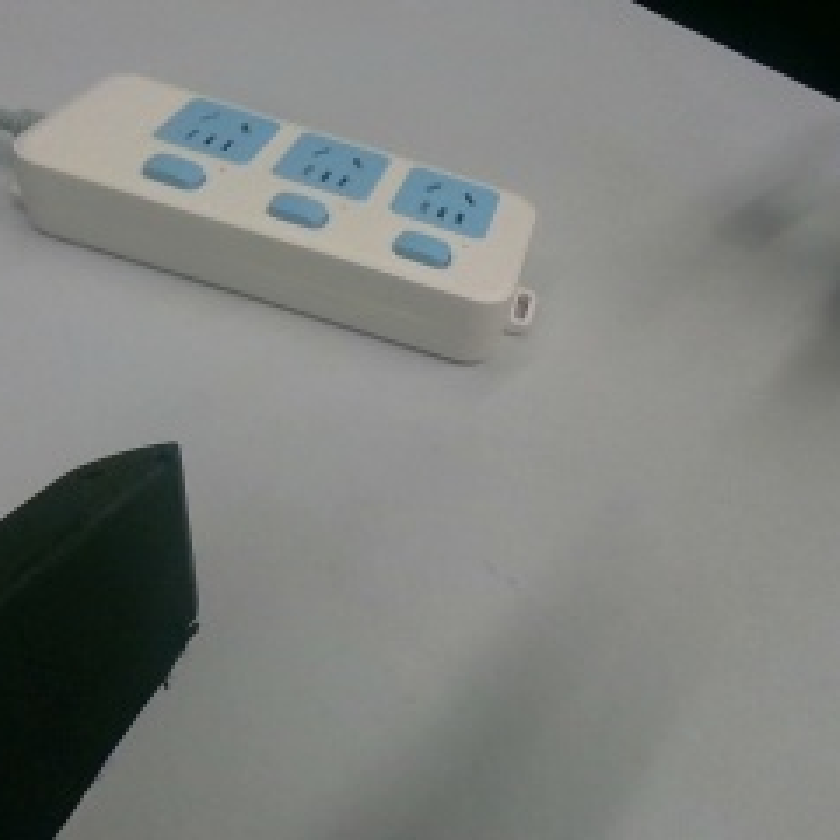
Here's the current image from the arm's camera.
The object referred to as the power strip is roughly 167 mm long.
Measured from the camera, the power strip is 243 mm away.
